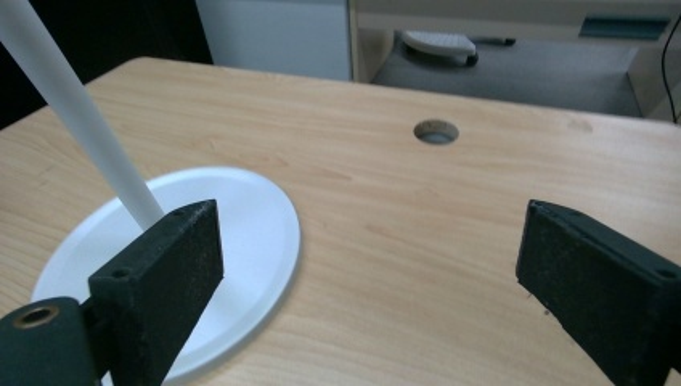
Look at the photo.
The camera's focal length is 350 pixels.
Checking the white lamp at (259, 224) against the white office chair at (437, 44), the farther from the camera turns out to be the white office chair.
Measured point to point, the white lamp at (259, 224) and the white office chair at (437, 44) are 172.1 cm apart.
